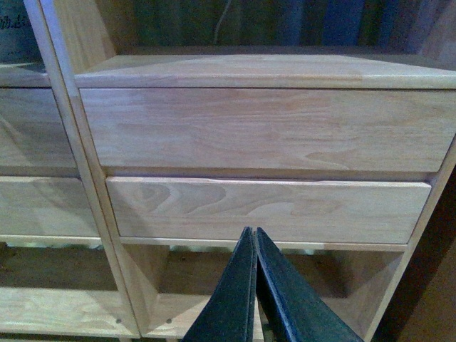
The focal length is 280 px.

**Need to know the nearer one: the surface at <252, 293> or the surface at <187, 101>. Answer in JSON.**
{"estimate": "surface at <252, 293>"}

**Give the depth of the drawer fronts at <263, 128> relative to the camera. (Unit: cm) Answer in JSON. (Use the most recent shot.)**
{"estimate_cm": 43.0}

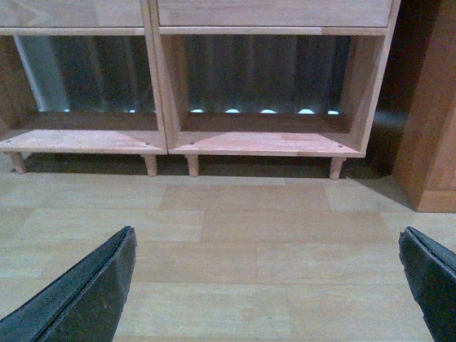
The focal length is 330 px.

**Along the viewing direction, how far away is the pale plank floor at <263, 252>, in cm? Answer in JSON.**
{"estimate_cm": 81.1}

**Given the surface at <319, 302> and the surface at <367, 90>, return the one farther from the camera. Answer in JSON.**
{"estimate": "surface at <367, 90>"}

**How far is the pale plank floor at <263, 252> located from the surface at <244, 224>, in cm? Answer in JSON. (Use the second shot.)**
{"estimate_cm": 11.3}

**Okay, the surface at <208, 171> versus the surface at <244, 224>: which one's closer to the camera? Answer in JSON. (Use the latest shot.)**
{"estimate": "surface at <244, 224>"}

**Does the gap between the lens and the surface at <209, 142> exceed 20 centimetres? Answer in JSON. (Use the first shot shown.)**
{"estimate": true}

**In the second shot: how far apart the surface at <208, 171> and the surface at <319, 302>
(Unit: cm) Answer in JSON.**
{"estimate_cm": 57.0}

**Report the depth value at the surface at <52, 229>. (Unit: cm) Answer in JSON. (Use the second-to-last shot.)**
{"estimate_cm": 58.5}

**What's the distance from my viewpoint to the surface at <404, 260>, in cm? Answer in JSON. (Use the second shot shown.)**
{"estimate_cm": 9.8}

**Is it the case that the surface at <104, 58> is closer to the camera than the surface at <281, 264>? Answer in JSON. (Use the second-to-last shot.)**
{"estimate": false}

